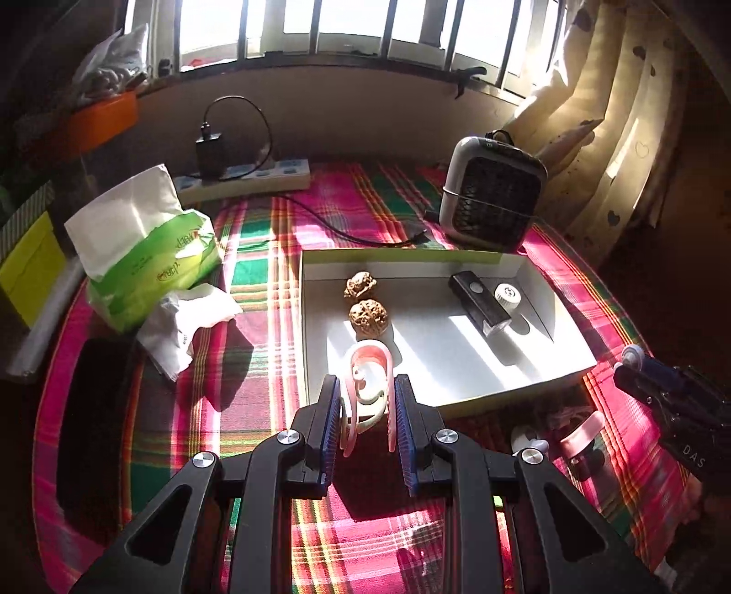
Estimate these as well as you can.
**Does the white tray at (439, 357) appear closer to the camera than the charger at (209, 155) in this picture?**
yes

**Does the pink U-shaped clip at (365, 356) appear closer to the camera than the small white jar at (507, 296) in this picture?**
yes

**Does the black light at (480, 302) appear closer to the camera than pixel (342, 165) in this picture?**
yes

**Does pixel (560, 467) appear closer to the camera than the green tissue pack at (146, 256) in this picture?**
yes

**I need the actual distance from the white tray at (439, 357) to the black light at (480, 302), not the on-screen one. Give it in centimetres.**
It comes to 6.2 cm.

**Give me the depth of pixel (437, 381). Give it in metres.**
I'd say 0.200 m.

